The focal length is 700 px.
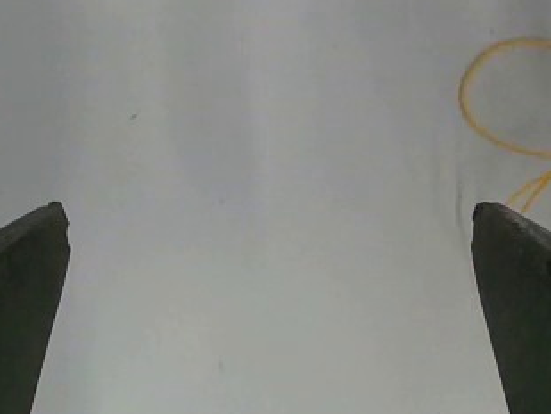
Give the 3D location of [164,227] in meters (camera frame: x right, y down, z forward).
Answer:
(-0.051, 0.009, 0.326)

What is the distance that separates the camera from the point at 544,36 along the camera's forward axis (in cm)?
36.7

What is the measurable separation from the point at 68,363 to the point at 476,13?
0.867 ft

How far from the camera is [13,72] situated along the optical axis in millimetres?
302

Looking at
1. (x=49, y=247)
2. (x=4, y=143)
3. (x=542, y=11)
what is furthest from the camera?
(x=542, y=11)

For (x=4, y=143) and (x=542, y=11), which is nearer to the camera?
(x=4, y=143)

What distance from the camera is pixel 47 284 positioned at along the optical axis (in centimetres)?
13.7

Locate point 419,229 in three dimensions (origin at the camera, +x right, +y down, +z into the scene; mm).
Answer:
(74, 11, 360)

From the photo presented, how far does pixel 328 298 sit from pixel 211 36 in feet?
0.459

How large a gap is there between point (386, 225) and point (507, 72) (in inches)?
4.14

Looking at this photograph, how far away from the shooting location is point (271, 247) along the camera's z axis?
34.0 centimetres

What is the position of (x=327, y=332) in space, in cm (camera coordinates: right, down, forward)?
(2.5, 6.1, 35.2)

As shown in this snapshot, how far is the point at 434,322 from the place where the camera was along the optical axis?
36.7 cm

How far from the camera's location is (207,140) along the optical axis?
1.073ft

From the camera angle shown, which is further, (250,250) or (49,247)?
(250,250)

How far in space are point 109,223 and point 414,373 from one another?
0.566ft

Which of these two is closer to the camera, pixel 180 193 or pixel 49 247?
pixel 49 247

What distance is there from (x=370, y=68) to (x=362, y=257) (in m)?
0.095

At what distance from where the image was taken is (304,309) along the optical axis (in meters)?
0.348

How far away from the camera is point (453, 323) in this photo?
370 mm

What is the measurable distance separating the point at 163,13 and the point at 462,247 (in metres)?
0.193

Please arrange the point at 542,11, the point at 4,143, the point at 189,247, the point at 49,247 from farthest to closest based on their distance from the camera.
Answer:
the point at 542,11 > the point at 189,247 > the point at 4,143 > the point at 49,247

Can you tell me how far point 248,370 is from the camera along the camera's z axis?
34.4 centimetres
